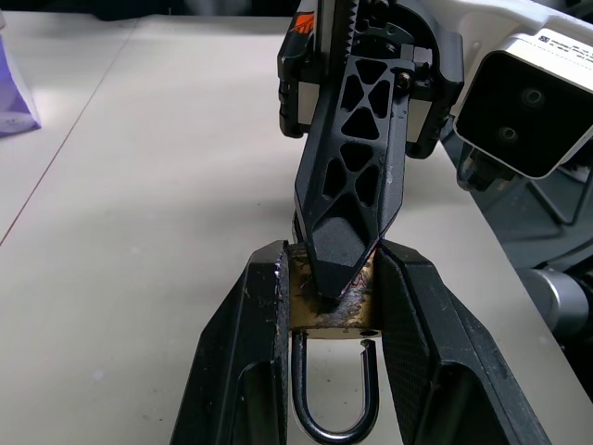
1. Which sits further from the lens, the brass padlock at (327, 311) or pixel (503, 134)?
Pixel (503, 134) is deeper.
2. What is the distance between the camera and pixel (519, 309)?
I'd estimate 251mm.
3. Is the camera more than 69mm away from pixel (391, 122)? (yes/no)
yes
